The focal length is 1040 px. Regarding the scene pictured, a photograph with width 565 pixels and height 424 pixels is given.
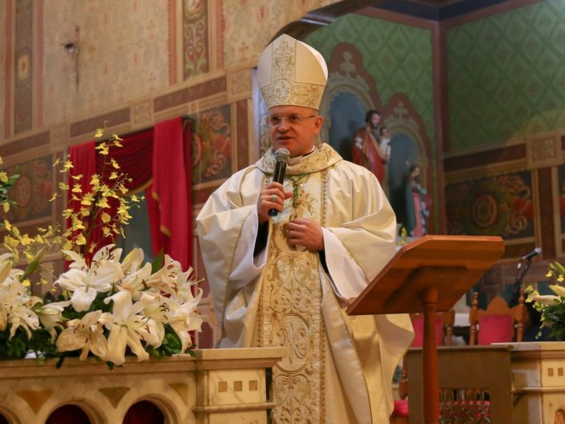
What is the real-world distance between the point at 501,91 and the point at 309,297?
8.67 m

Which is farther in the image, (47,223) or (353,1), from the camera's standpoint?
(47,223)

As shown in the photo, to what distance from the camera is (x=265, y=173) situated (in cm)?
417

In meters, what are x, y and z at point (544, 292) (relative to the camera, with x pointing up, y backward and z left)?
(-0.88, -11.25, -2.85)

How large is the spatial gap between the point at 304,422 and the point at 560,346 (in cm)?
110

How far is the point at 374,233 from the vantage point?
395 centimetres

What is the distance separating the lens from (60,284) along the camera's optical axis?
279cm

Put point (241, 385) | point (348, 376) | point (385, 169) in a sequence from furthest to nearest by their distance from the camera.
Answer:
point (385, 169)
point (348, 376)
point (241, 385)

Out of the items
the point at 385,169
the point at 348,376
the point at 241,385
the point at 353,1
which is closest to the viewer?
the point at 241,385

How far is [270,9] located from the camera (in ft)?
32.0

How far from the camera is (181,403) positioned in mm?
3024

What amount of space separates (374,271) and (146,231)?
747 cm

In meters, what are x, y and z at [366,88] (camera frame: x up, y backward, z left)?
(1.44, -12.05, -0.98)

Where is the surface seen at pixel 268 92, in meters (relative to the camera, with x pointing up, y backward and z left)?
(0.49, -4.29, 0.06)

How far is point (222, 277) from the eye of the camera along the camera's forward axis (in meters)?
3.97

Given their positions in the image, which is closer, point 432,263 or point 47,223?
point 432,263

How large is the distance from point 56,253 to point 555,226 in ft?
18.9

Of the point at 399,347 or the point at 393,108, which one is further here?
the point at 393,108

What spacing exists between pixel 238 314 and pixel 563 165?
8.09 m

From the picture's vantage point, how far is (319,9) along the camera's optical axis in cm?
907

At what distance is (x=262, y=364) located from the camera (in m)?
3.18

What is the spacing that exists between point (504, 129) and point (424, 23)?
68.9 inches

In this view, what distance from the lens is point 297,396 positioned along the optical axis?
151 inches
